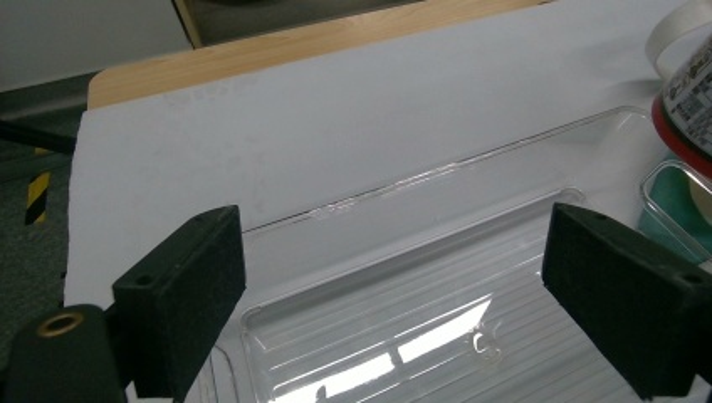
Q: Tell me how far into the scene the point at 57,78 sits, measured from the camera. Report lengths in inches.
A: Maybe 49.1in.
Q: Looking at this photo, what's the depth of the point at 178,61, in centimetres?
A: Close to 39.9cm.
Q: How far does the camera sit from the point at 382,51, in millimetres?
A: That's 376mm.
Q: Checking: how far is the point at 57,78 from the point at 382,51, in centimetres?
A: Straight line: 139.6cm.
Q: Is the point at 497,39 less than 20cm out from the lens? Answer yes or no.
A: no
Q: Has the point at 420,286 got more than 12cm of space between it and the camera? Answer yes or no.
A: yes
